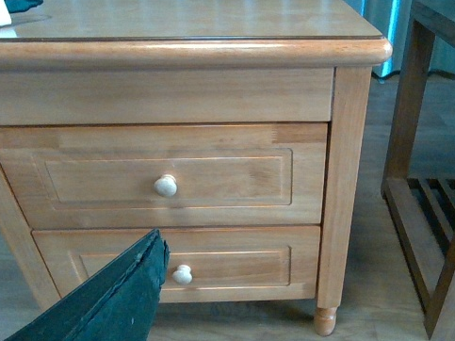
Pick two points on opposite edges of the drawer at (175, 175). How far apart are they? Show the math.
Physical size ≈ 36.9 cm
Endpoints: (7, 178), (323, 174)
Apparent size = sqrt((323 - 7)^2 + (178 - 174)^2) = 316 px
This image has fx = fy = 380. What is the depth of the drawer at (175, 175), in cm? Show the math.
Distance = focal length * physical size / apparent size = 380 * 36.9 / 316 = 44.4 cm
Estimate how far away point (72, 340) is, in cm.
6.2
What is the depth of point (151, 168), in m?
0.431
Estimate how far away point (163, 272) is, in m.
0.098
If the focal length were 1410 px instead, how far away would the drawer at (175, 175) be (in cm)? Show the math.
Distance = focal length * physical size / apparent size = 1410 * 36.9 / 316 = 164.6 cm
